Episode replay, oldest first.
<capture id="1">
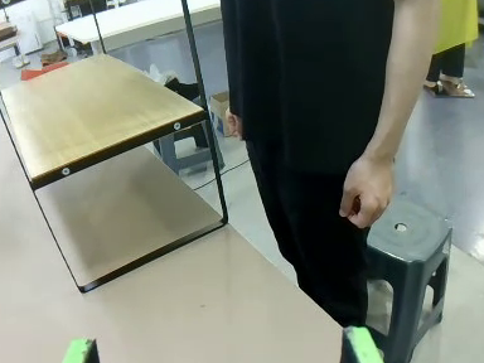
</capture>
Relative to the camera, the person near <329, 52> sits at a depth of sixty-one centimetres.
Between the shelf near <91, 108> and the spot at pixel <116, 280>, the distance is twenty-two centimetres.
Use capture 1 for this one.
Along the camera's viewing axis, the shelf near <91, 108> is fifty-five centimetres out.
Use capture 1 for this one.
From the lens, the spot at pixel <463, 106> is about two hundred sixty centimetres away.
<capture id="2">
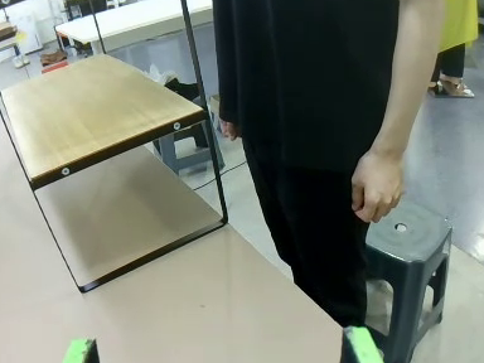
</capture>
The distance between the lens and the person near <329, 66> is sixty-two centimetres.
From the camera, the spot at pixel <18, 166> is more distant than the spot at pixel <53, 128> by twenty-nine centimetres.
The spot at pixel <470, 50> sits three hundred forty-nine centimetres from the camera.
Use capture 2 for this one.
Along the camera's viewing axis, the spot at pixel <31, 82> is seventy-one centimetres out.
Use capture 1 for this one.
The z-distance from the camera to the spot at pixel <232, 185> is two hundred thirty-five centimetres.
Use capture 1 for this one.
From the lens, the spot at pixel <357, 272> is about ninety-four centimetres away.
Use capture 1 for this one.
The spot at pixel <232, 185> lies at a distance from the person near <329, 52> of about one hundred seventy-five centimetres.
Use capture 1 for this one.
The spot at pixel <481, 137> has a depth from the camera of two hundred twenty-six centimetres.
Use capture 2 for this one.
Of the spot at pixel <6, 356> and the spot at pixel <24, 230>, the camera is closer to the spot at pixel <6, 356>.
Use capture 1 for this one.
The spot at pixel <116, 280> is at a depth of fifty-two centimetres.
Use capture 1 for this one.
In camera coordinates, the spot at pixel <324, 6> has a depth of fifty-eight centimetres.
